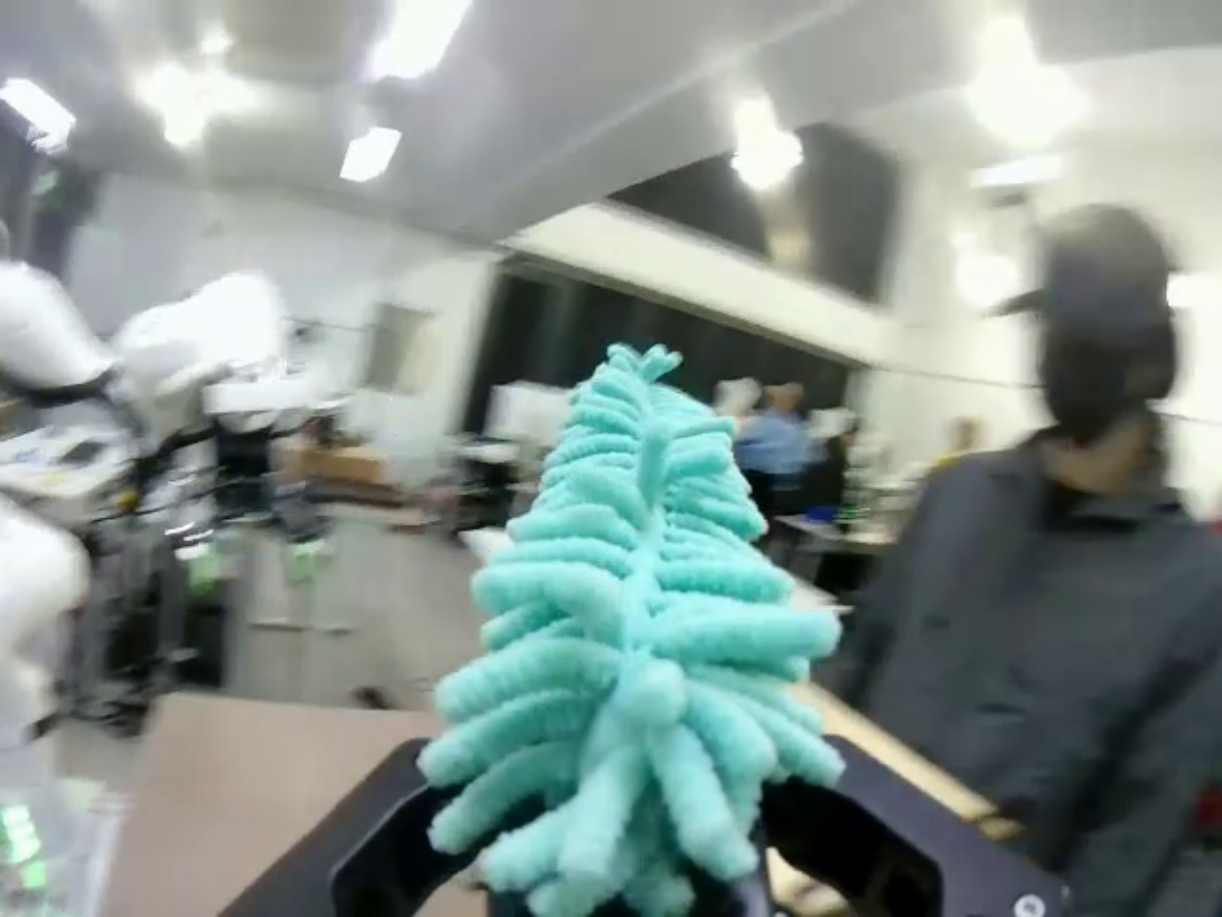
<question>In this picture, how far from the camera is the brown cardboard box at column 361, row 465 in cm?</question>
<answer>Around 242.6 centimeters</answer>
